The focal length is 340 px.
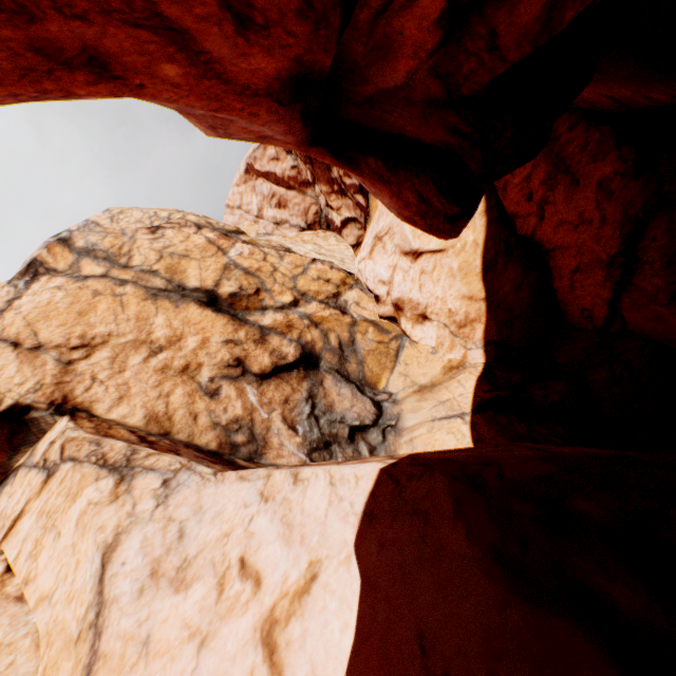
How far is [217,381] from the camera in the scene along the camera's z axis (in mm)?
13609

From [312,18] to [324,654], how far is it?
225 inches

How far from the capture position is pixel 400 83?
3357 mm

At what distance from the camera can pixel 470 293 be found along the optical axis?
44.6 ft

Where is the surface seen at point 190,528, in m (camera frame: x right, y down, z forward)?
(-3.14, 4.06, 7.20)

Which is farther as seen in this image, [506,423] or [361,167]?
[506,423]

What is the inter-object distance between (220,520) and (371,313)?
11.9m

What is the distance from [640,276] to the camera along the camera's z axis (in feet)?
31.7

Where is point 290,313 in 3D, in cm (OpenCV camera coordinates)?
(-224, -119, 1614)

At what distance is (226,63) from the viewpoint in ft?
7.18

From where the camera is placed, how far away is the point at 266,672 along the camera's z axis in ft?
13.0

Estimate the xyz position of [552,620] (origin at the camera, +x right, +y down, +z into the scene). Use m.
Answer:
(1.86, 2.44, 2.92)

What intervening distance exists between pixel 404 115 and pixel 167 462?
937 centimetres

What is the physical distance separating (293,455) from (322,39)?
493 inches

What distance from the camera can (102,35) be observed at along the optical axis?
1.70 m

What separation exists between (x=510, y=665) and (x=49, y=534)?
9992 mm

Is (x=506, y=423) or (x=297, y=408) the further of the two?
(x=297, y=408)

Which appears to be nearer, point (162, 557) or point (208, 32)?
point (208, 32)

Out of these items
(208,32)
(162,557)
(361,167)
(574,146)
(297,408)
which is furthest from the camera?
(297,408)

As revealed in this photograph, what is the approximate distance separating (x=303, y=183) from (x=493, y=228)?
20.6 meters

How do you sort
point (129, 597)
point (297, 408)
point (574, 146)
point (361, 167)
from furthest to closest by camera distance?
point (297, 408), point (574, 146), point (129, 597), point (361, 167)

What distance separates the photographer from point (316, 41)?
2258mm

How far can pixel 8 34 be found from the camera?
1.52 metres
